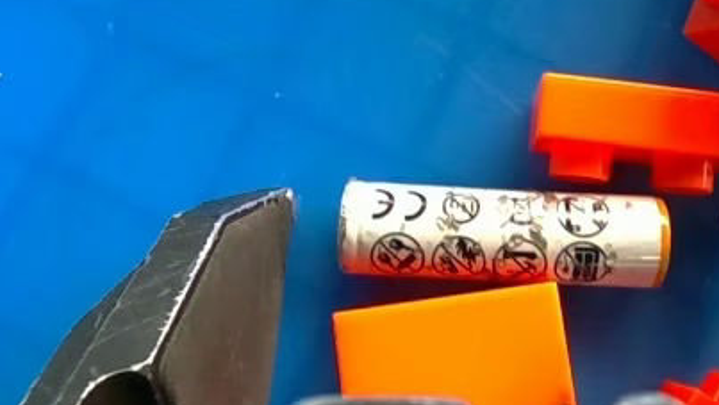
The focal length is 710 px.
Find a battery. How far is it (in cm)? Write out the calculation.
Location: (402, 229)
Edge pixels: (339, 226), (670, 245)
Size in pixels = sqrt((670 - 339)**2 + (245 - 226)**2) = 332 px
True size ~ 4.7 cm
Distance = focal length * true size / size in pixels = 710 * 4.7 / 332 = 10.1 cm
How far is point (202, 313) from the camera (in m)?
0.068
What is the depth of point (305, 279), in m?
0.109
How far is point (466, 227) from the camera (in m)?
0.099
